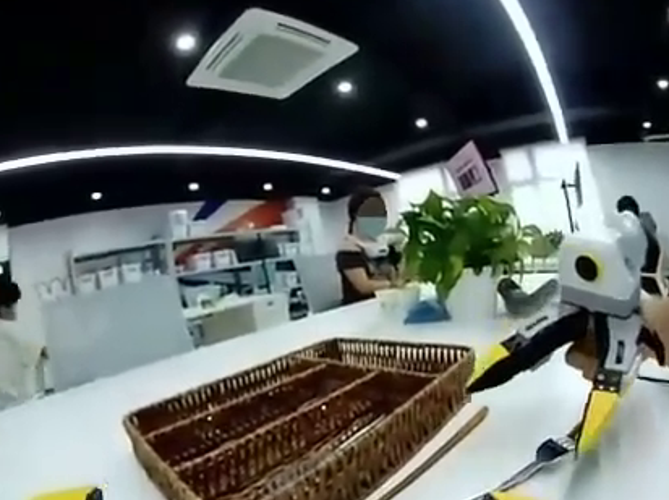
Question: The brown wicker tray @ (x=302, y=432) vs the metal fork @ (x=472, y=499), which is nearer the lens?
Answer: metal fork

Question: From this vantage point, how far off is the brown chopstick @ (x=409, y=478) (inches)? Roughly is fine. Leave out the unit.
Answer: 8

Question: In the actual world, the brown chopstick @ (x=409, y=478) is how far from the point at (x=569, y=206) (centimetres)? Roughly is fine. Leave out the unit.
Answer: 313

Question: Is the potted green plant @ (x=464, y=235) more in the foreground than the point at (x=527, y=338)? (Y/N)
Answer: N

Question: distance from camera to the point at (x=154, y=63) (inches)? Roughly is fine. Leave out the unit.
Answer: 81

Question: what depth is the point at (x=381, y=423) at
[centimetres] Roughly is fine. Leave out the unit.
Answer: 22

